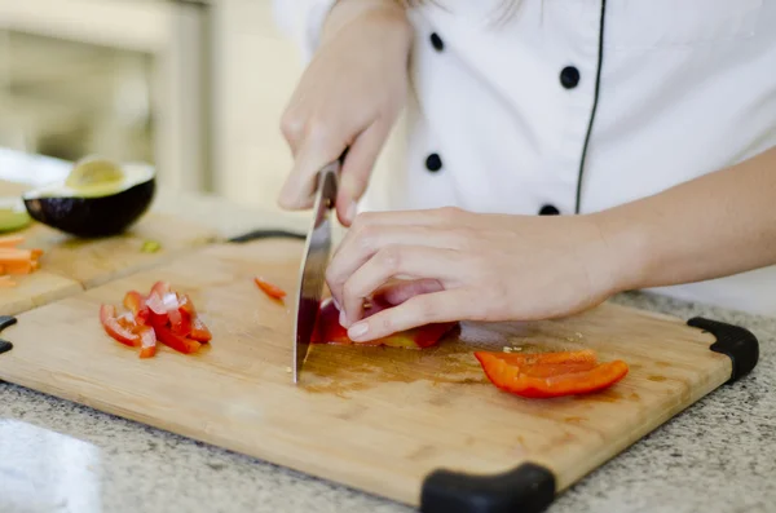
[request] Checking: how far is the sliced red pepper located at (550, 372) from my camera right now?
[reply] 78.1 cm.
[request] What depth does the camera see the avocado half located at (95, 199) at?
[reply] 99.8 cm.
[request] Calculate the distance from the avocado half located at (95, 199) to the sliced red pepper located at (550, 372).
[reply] 35.1 cm.
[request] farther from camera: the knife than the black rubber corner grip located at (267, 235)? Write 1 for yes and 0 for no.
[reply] 0
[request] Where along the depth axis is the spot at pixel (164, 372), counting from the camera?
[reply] 79.1 cm.
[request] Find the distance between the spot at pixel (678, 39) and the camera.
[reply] 89.6 cm.
